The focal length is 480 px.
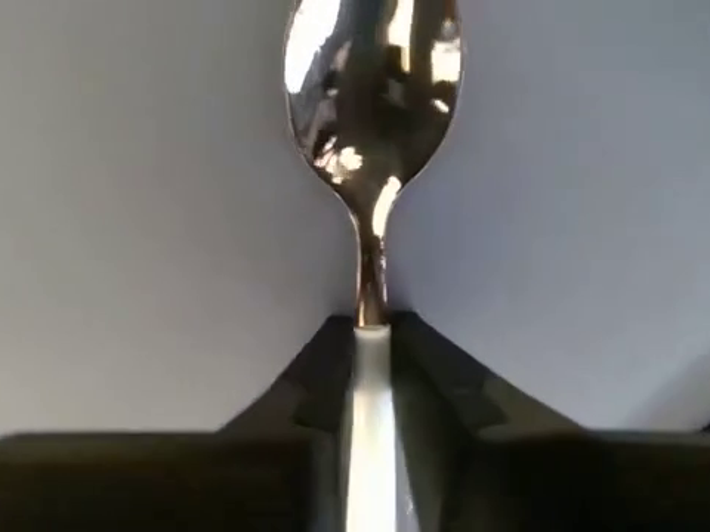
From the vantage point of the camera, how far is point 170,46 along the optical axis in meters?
0.077

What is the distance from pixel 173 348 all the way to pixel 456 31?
8.3 centimetres

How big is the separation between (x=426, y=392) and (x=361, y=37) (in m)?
0.058

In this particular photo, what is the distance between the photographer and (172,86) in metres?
0.080

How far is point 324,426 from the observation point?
6.3 cm

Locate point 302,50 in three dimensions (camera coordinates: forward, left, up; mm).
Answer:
(79, 9, 36)

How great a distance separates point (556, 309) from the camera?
114mm

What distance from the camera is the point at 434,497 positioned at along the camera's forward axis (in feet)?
0.251

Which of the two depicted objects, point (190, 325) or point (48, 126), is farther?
point (190, 325)

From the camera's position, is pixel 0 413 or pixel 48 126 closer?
pixel 48 126

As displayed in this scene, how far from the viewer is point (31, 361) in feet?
0.321

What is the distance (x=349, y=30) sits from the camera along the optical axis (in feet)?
0.260

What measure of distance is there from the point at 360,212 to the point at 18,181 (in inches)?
2.46

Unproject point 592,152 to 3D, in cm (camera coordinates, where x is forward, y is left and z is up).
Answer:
(9.8, -4.6, 2.2)

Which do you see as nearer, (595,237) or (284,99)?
(284,99)

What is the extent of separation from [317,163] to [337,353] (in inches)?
1.35

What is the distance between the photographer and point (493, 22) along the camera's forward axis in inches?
3.33
